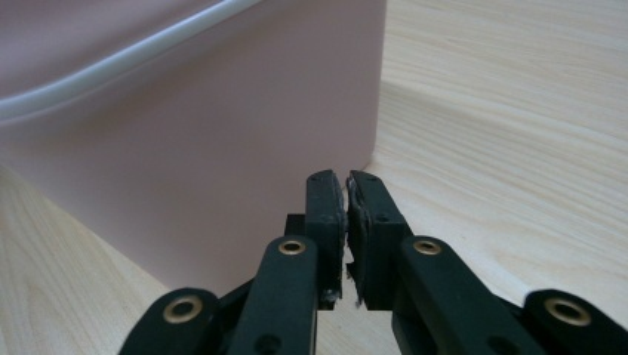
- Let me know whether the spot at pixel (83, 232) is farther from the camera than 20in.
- No.
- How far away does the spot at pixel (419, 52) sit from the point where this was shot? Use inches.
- 11.5in.
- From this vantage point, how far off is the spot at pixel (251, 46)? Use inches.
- 3.3in.
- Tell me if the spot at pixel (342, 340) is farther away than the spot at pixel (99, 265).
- No.
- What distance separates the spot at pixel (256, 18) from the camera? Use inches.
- 3.2in.
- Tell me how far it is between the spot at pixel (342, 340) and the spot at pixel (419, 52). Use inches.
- 9.9in.
